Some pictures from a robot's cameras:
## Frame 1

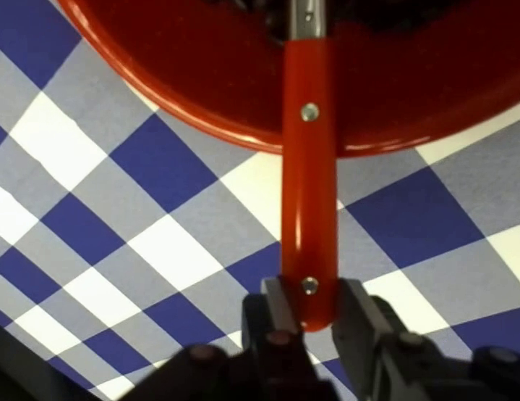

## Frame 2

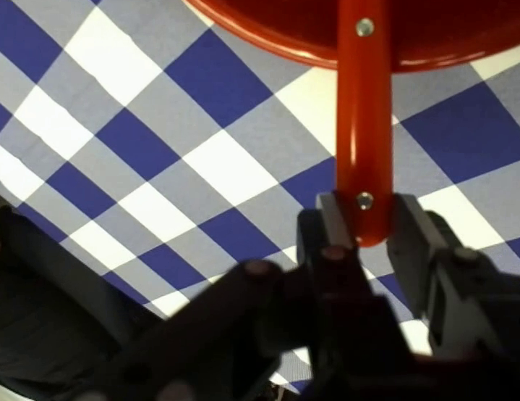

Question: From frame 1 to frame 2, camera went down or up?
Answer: down

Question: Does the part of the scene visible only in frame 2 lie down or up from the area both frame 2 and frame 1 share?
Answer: down

